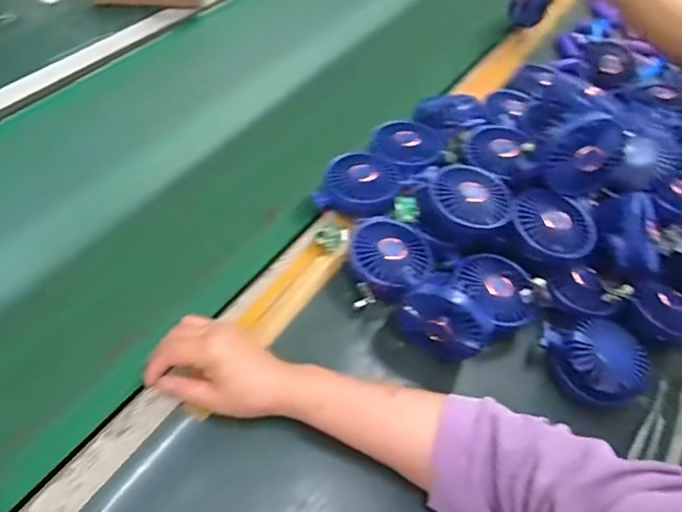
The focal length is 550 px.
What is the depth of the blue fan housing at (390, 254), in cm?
59.3
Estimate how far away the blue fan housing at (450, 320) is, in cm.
54.3
